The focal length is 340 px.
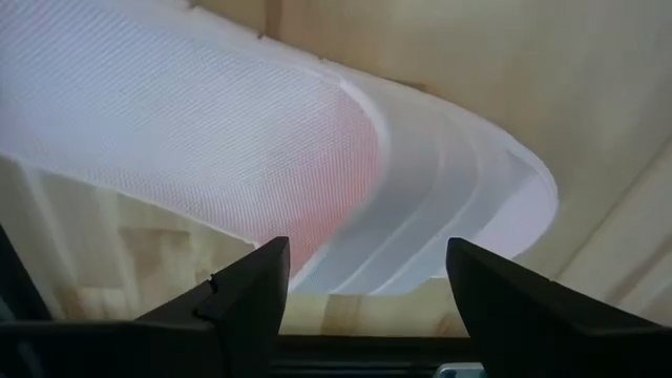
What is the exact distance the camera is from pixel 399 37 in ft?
0.481

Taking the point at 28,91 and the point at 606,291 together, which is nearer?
the point at 28,91

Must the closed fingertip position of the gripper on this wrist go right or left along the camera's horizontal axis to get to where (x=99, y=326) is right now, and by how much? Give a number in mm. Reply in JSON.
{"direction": "left", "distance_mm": 35}

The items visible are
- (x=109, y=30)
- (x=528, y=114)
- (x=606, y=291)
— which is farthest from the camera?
(x=606, y=291)

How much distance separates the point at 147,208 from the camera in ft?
0.597

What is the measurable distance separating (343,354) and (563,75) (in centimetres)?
21.6

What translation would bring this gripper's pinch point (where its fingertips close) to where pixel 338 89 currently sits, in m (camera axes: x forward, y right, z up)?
(0.037, -0.010, 0.063)

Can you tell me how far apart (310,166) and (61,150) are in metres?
0.116

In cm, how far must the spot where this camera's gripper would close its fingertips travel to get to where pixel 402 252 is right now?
9.0

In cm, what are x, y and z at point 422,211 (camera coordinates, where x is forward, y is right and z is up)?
(17.9, 4.4, -1.0)

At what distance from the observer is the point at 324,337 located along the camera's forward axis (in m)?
0.240

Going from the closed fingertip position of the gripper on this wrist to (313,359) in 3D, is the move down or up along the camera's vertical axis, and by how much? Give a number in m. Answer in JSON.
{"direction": "down", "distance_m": 0.101}

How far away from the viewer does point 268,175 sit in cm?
16.7

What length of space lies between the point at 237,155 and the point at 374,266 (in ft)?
0.325

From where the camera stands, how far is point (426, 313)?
0.229 metres

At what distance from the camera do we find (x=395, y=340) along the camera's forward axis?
243 mm

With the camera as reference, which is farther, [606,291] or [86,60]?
[606,291]

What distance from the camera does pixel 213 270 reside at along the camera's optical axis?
8.06 inches

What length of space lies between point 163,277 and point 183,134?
10.0 centimetres

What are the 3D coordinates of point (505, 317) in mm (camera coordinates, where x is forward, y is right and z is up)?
(75, 37, -28)

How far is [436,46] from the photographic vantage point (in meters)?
0.149

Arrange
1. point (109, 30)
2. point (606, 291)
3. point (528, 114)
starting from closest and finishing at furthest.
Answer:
point (109, 30) < point (528, 114) < point (606, 291)

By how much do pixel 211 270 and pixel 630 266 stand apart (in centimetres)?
26.5

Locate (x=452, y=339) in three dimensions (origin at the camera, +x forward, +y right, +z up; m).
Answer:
(0.246, 0.082, -0.107)

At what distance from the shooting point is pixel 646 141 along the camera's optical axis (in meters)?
0.174

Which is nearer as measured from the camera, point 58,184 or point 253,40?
point 253,40

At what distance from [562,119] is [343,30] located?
11.6 centimetres
